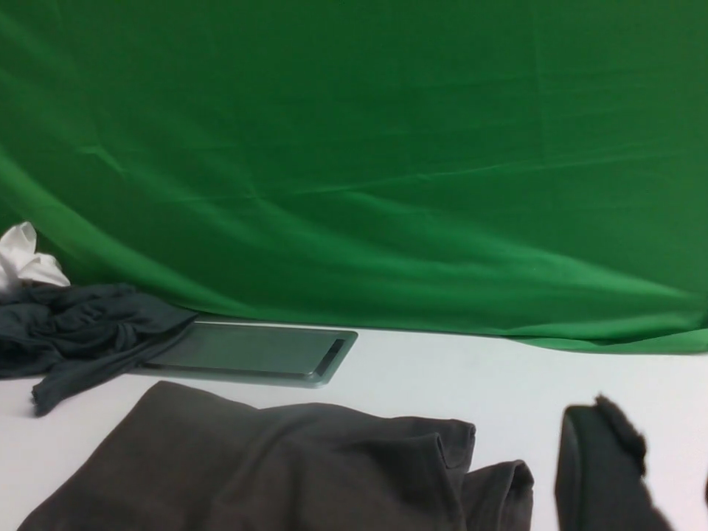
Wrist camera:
the spot at pixel column 472, row 81 range from camera (meters):
0.606
the spot at pixel column 352, row 220 range from camera (meters):
0.723
the spot at pixel column 546, row 205 range from camera (meters):
0.644
the spot at pixel column 573, row 21 range from camera (meters):
0.549
the spot at pixel column 242, row 228 range from camera (meters):
0.770
the spot at pixel column 660, row 277 range from camera (meters):
0.644
the spot at pixel column 409, row 350 distance from viewpoint (meters):
0.707
